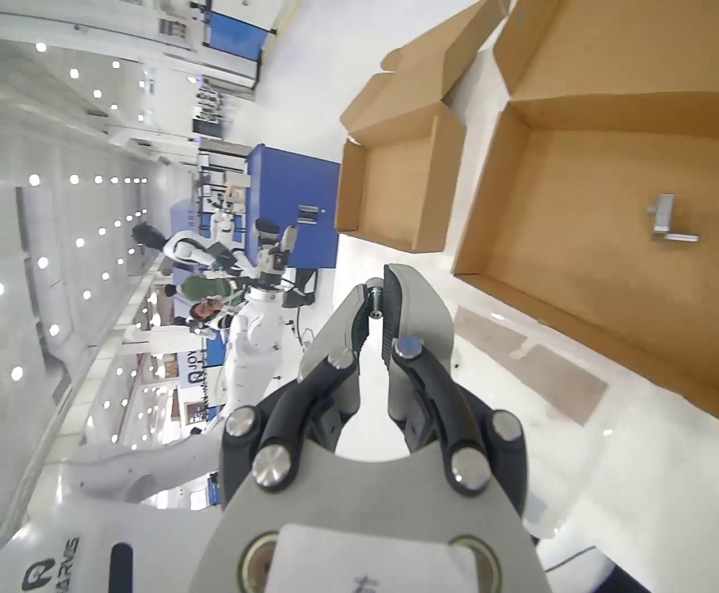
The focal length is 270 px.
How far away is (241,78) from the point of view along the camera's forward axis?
181.29 inches

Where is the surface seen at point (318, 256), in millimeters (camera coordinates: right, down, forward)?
(-281, -155, 1529)

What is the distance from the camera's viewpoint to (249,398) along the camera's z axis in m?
0.600

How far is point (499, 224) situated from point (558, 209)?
2.91 inches

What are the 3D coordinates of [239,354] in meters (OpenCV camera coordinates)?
(-0.279, 0.153, 0.567)

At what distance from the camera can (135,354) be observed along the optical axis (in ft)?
15.130

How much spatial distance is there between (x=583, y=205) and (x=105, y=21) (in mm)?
6468

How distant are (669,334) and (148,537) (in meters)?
0.608

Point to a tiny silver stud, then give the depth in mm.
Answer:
[375,295], 124 mm

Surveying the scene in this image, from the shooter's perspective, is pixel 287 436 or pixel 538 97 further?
pixel 538 97

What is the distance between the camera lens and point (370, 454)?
2.304 ft

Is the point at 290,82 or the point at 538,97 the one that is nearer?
the point at 538,97

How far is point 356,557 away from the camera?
0.044 metres

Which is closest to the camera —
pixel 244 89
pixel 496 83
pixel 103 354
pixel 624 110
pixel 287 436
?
pixel 287 436

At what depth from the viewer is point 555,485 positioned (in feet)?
1.047

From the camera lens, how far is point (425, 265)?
505 millimetres

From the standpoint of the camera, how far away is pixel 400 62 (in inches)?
24.87

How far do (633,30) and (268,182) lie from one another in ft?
4.418
